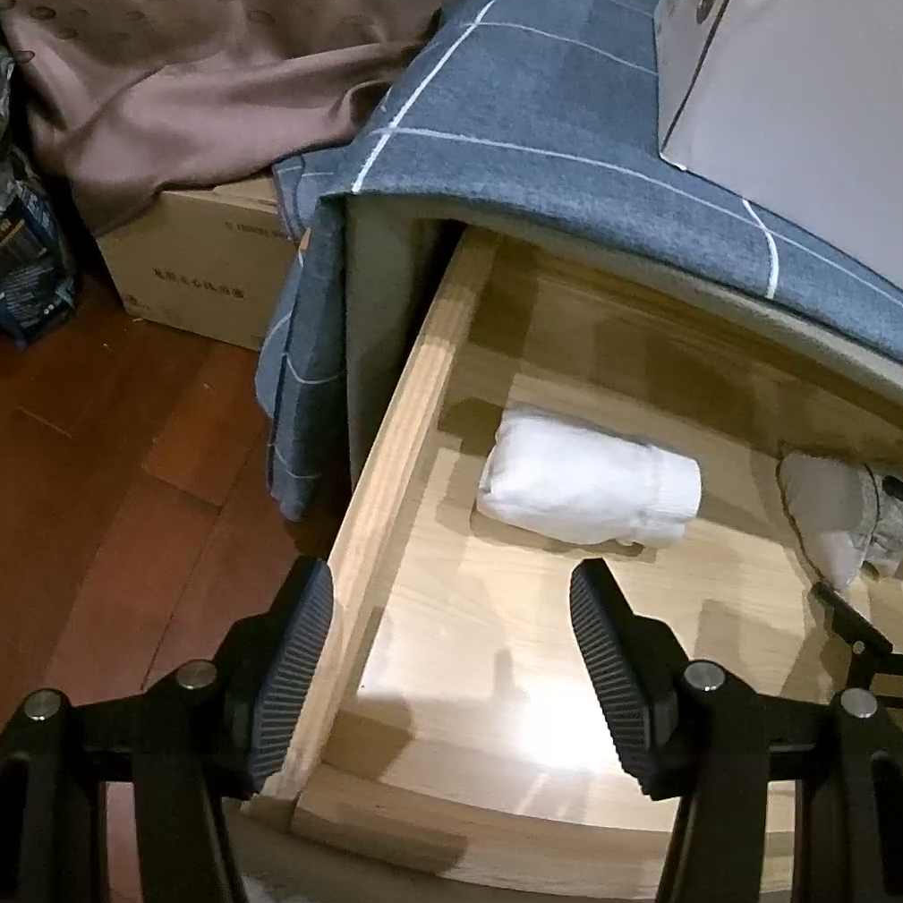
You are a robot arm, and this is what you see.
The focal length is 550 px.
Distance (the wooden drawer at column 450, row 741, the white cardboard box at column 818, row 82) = 28 cm.
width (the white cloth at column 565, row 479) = 5 cm.
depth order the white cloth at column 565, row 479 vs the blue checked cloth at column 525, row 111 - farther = The white cloth.
